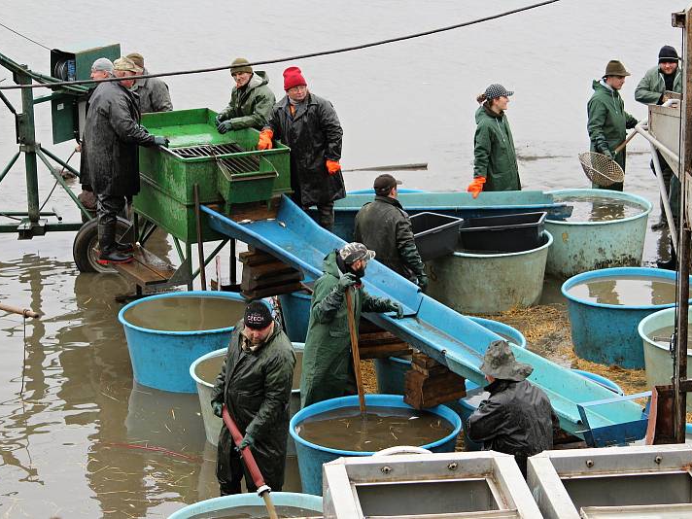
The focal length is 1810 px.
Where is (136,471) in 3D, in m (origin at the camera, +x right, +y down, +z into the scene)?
(-1.45, 1.47, 12.55)

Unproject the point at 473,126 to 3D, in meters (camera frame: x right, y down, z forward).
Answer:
(2.11, -2.19, 29.88)

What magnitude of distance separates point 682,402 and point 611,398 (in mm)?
2411

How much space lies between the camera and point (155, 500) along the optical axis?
11931mm

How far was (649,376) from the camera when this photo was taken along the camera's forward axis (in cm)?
1343

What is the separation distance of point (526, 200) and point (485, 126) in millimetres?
908

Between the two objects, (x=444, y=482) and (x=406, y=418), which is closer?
(x=444, y=482)

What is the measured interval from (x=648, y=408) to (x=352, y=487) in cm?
454

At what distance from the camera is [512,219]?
17592 mm

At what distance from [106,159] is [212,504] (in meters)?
7.16

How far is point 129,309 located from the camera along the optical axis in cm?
1544

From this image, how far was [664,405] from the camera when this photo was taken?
29.3 feet

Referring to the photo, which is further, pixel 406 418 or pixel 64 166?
pixel 64 166

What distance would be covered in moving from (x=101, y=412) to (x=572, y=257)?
600cm

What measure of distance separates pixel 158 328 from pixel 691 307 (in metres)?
4.37

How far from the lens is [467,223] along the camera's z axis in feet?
58.3

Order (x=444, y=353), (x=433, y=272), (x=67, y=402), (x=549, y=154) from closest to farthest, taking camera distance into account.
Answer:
(x=444, y=353)
(x=67, y=402)
(x=433, y=272)
(x=549, y=154)

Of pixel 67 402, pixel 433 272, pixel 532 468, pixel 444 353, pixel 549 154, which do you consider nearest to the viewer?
pixel 532 468

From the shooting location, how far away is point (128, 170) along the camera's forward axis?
16452 millimetres

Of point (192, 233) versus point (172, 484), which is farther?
point (192, 233)

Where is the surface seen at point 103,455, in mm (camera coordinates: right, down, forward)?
(-1731, 1398, 12919)

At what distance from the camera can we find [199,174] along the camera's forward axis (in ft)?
49.9

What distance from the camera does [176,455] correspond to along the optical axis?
511 inches
